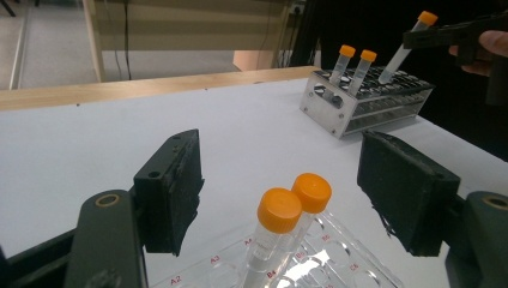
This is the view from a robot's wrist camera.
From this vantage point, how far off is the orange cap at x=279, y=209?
12.5 cm
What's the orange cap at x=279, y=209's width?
1.9 cm
